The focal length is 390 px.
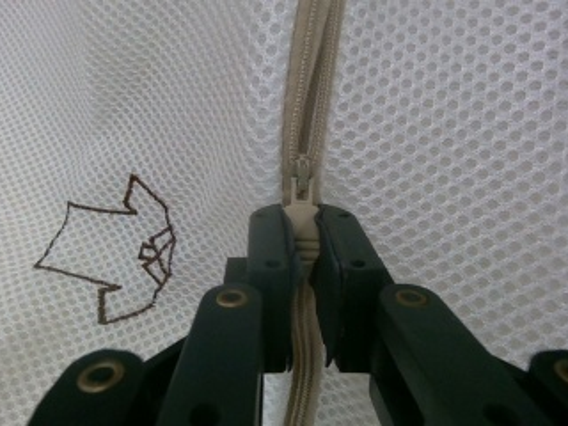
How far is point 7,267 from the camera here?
16.1 cm

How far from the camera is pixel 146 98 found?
0.157 meters

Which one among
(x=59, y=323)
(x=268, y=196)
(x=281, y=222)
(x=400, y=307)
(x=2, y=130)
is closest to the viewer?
(x=400, y=307)

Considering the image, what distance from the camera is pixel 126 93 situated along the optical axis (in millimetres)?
161

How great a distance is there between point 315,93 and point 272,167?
2.4cm

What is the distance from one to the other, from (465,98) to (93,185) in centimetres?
15.5

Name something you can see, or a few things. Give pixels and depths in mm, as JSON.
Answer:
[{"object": "brown outline logo", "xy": [119, 258], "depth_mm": 165}, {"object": "beige zipper", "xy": [311, 80], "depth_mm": 107}]

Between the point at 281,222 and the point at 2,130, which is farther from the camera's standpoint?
the point at 2,130

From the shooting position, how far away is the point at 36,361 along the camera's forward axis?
0.465ft

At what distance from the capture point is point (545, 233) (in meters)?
0.101

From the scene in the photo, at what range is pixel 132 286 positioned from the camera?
0.160m

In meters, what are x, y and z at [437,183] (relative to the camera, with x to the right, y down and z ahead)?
(0.041, -0.008, 0.107)

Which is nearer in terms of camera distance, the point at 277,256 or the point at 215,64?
the point at 277,256

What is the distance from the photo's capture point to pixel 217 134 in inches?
5.16

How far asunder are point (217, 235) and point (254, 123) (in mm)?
47

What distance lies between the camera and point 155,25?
0.492 ft

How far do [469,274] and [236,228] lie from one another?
0.073 metres

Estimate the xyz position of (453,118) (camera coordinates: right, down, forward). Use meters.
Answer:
(0.045, -0.025, 0.104)
